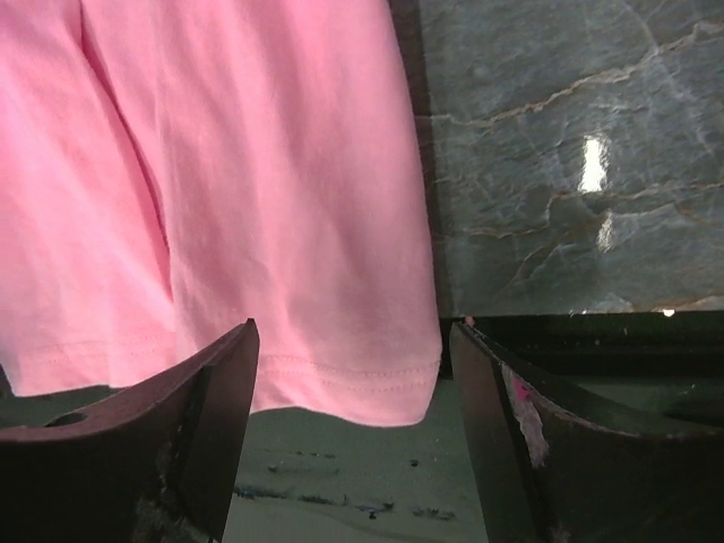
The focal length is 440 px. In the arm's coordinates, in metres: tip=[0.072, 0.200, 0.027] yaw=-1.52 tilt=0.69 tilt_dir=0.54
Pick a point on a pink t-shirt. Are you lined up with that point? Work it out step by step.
Pink t-shirt: pixel (261, 170)
Spot straight below the gripper: (359, 328)
Gap right in the picture ≈ -0.035 m
Gap up in the picture ≈ 0.054 m
Picture right, in the arm's axes = (cos(yaw), sin(yaw)) = (cos(-1.52), sin(-1.52)) = (0.051, -0.999)
Picture up, in the arm's axes = (-sin(yaw), cos(yaw)) = (0.999, 0.051)
Move = gap right × picture right + gap up × picture up = -0.035 × (0.051, -0.999) + 0.054 × (0.999, 0.051) = (0.052, 0.038) m
Goal = tip + move = (0.072, 0.200) + (0.052, 0.038) = (0.124, 0.238) m
Length of the move = √(0.052² + 0.038²) = 0.064 m
Lined up (within 0.02 m)? 0.064 ≥ 0.02, so no
